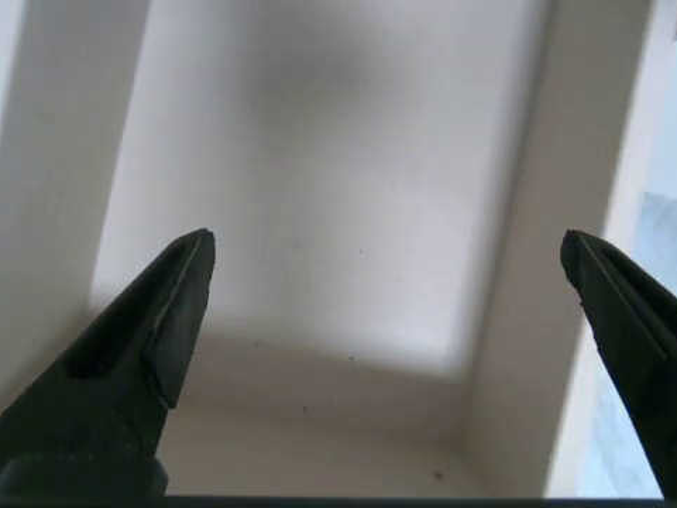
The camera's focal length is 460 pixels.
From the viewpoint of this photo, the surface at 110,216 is 370 millimeters away.
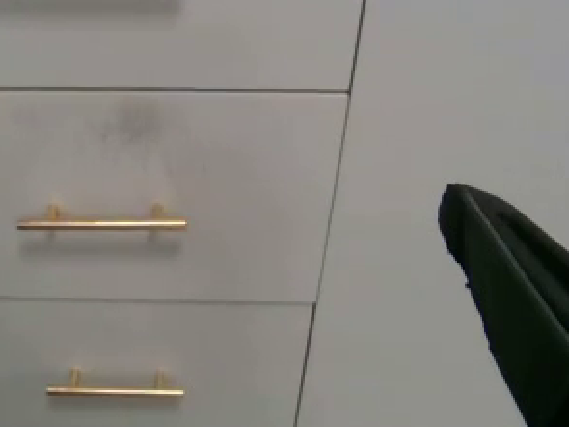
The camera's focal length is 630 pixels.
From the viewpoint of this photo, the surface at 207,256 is 589 millimeters away.
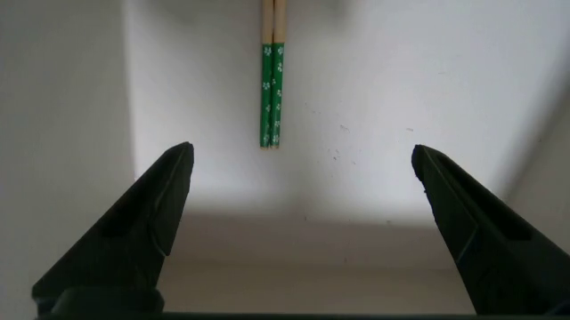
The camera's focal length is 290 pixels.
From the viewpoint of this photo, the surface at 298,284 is 255 millimeters away.
